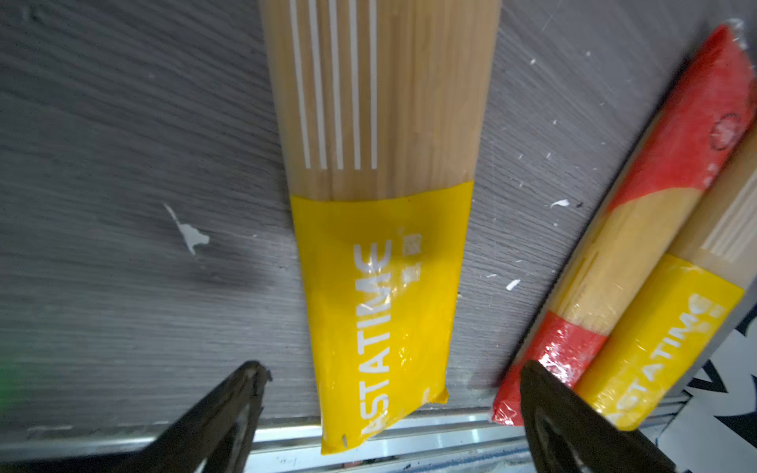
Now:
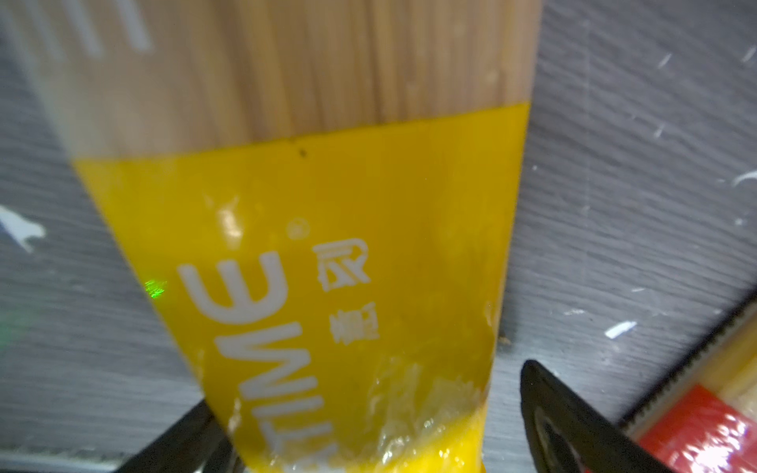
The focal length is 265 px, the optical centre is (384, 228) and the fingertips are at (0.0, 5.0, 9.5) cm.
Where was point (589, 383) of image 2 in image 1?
[500, 320]
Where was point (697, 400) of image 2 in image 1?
[549, 318]
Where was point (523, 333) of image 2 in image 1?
[467, 290]
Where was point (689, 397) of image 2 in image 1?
[546, 318]
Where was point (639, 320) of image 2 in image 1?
[521, 278]
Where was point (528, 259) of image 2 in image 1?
[470, 246]
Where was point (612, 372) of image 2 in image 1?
[511, 312]
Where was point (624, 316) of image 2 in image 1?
[514, 276]
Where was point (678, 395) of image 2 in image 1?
[541, 320]
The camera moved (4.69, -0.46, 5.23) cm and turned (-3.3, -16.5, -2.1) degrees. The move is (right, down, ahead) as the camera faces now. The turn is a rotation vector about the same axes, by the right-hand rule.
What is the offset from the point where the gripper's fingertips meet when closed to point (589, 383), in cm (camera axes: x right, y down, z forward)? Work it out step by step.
Same point in image 1: (500, 320)
Lens distortion: small
Corrected for the turn = (500, 320) rotated by (3.3, 16.5, 2.1) degrees = (599, 325)
Shift in y = 325 − 383 = -58 px
Pixels from centre = 325 − 228 = 97 px
Depth = (focal length × move down − pixels from centre × move ahead) / shift = (265 × (-0.46) − 97 × 5.23) / (-58) = (-121.9 − 507.31) / (-58) = -629.21 / (-58) = 10.8 cm
Right of the camera ≈ 8.4 cm
Down from the camera ≈ 5.9 cm
From the fingertips = (right, down, depth) − fingertips = (8.4, 5.9, 10.8) − (0.0, 5.0, 9.5) = (8.4, 0.9, 1.3) cm
If I closed now, would that point be between the fingertips? no
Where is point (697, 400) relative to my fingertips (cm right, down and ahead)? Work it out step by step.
Same point in image 1: (549, 318)
Lens distortion: small
Corrected for the turn = (549, 318) rotated by (3.3, 16.5, 2.1) degrees = (672, 332)
Shift in y = 332 − 400 = -68 px
Pixels from centre = 332 − 228 = 104 px
Depth = (focal length × move down − pixels from centre × move ahead) / shift = (265 × (-0.46) − 104 × 5.23) / (-68) = (-121.9 − 543.92) / (-68) = -665.82 / (-68) = 9.8 cm
Right of the camera ≈ 11.6 cm
Down from the camera ≈ 6.0 cm
From the fingertips = (right, down, depth) − fingertips = (11.6, 6.0, 9.8) − (0.0, 5.0, 9.5) = (11.6, 1.0, 0.3) cm
If I closed now, would that point be between the fingertips? no
